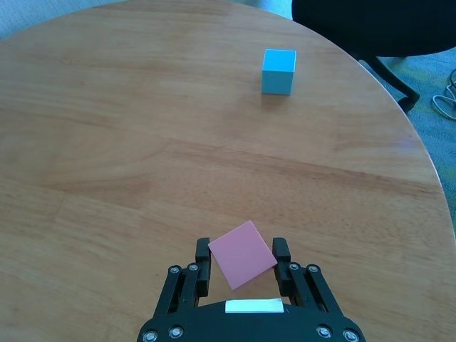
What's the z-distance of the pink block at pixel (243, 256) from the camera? 16.4 cm.
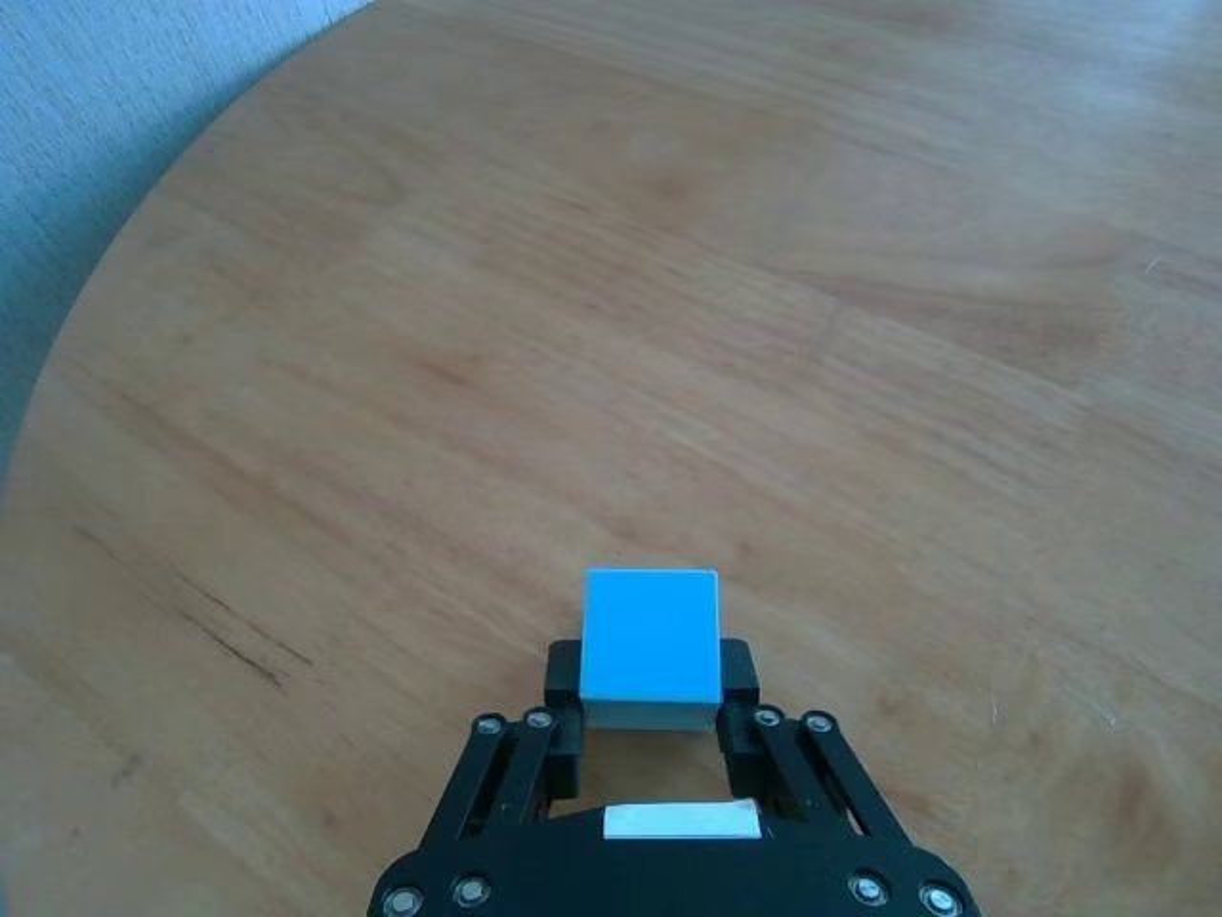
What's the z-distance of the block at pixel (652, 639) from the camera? 16.5 cm.
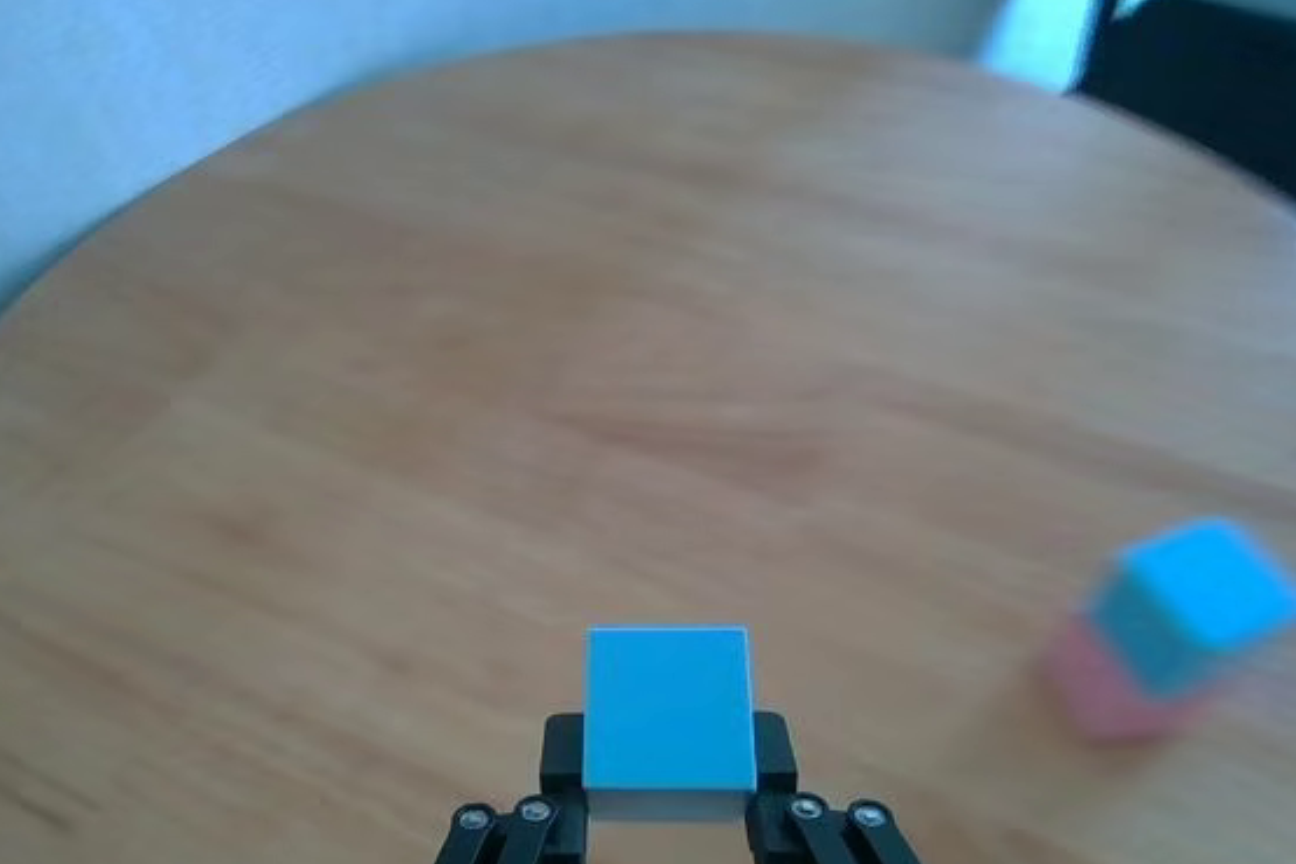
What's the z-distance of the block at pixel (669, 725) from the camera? 16.3 cm.
